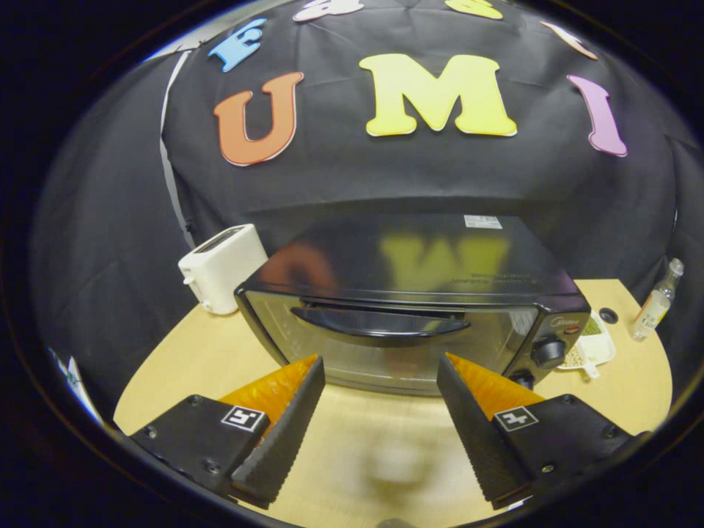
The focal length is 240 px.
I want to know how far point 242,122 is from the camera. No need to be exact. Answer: 51 cm.
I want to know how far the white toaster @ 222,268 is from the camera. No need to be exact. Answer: 46 cm.
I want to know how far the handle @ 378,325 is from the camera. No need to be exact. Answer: 15 cm.
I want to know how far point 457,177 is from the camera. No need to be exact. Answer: 45 cm.
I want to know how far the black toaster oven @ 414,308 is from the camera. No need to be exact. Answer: 16 cm.
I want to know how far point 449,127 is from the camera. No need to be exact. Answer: 41 cm.
